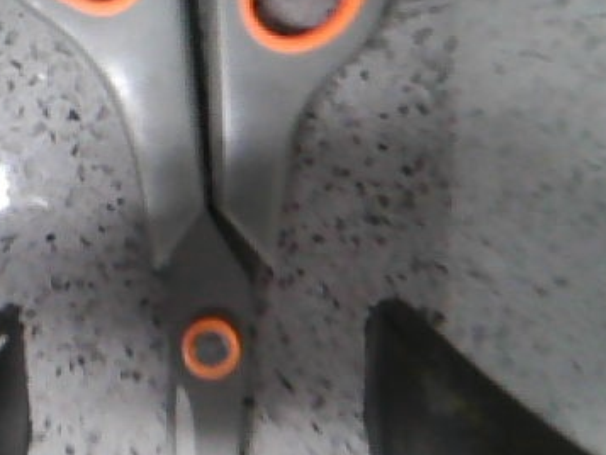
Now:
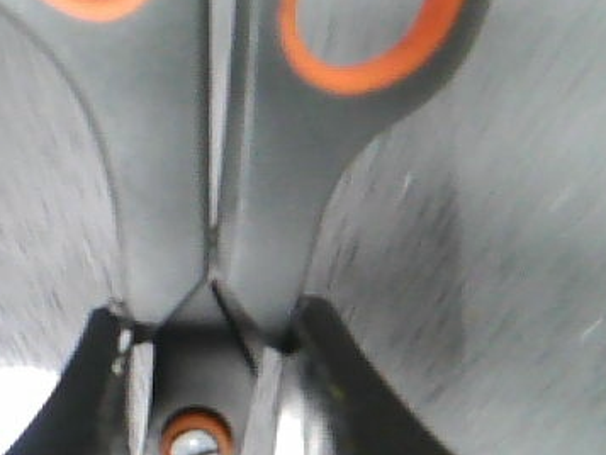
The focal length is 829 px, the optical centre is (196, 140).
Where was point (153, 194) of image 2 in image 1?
moved
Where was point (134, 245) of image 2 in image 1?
moved
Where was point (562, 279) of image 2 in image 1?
out of view
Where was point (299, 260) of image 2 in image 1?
moved
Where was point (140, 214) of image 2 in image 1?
moved
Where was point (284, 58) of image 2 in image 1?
moved
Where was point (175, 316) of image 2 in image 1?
moved
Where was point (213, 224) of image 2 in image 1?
moved
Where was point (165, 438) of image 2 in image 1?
moved
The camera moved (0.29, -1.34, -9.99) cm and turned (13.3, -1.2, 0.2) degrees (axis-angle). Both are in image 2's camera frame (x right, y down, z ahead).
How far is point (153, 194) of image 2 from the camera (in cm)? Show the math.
In image 1: it moved, so can't triangulate
Depth by eye ≈ 10.5 cm
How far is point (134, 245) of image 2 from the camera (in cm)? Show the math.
In image 1: it moved, so can't triangulate
Depth by eye ≈ 10.6 cm
